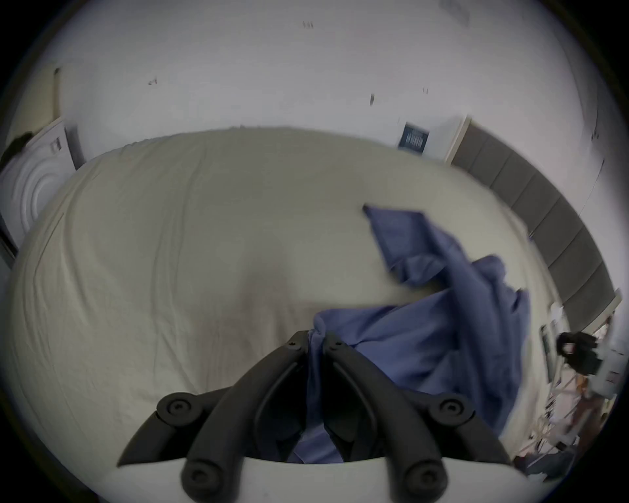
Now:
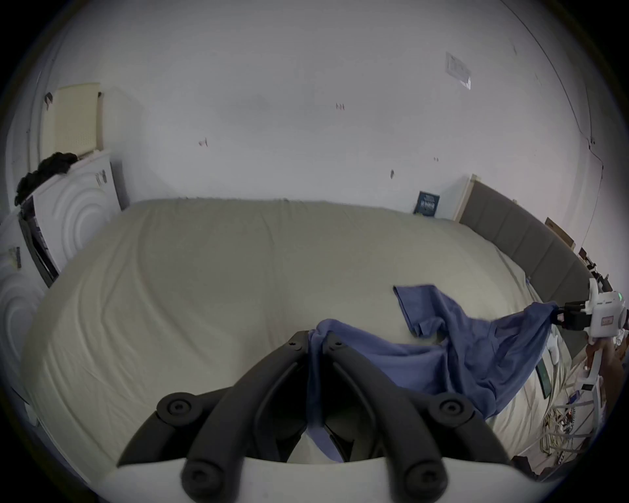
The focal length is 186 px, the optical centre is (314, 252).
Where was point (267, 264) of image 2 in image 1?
[186, 184]
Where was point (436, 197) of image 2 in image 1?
[425, 133]
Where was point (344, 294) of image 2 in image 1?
[281, 212]
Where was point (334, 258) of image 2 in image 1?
[280, 172]
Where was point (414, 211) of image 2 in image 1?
[399, 144]
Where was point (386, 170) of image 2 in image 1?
[364, 94]
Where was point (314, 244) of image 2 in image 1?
[258, 159]
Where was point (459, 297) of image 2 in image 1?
[458, 235]
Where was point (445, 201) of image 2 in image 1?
[435, 139]
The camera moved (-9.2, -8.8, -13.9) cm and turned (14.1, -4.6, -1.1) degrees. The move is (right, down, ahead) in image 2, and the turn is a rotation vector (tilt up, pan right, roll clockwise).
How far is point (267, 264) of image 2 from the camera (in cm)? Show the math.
In image 1: (186, 184)
Lens distortion: too large to triangulate
Estimated depth ≈ 45.8 cm
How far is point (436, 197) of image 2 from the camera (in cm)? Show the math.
In image 1: (425, 133)
Lens distortion: too large to triangulate
Estimated depth ≈ 99.4 cm
